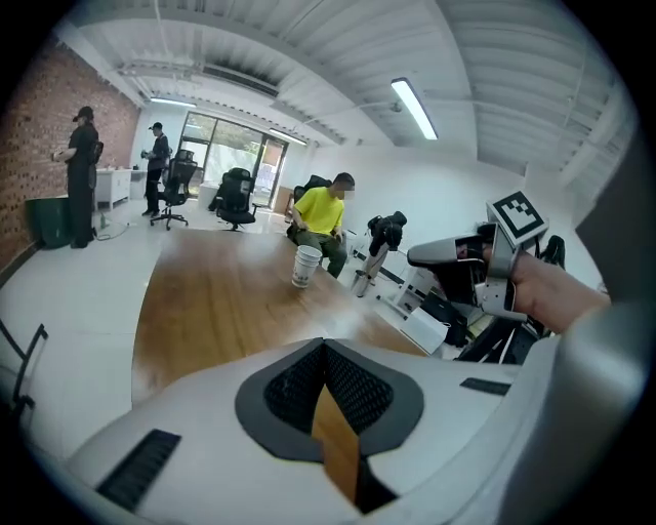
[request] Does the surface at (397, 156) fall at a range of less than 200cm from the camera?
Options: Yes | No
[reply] No
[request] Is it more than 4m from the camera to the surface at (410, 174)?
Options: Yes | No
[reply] No
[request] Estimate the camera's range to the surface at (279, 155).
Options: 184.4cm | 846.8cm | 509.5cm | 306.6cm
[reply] 509.5cm
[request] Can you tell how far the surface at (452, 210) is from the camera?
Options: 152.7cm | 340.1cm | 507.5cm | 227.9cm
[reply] 227.9cm
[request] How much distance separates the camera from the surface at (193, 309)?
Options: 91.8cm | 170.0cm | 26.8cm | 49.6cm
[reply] 26.8cm
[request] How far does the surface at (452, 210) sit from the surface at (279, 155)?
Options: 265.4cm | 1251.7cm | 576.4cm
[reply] 576.4cm
